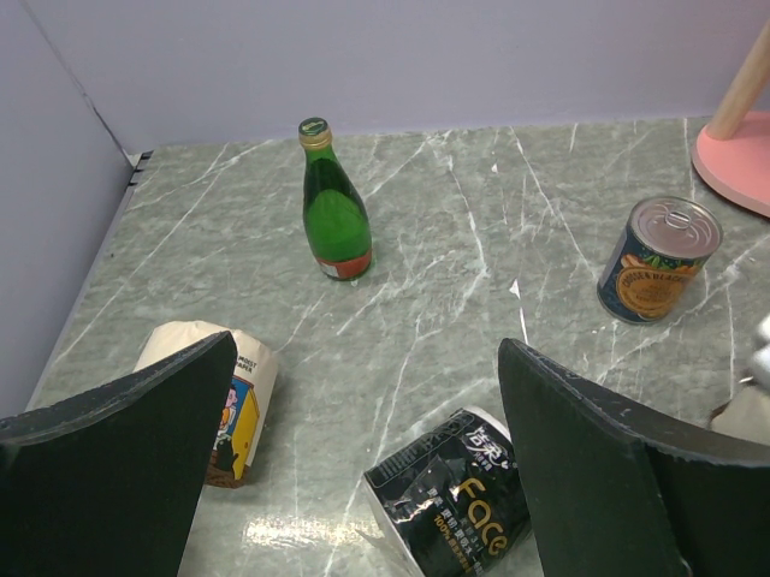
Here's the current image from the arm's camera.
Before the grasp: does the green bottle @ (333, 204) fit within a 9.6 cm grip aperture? yep
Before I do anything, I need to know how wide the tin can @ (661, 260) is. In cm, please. 7.2 cm
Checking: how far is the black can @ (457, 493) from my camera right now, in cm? 30.4 cm
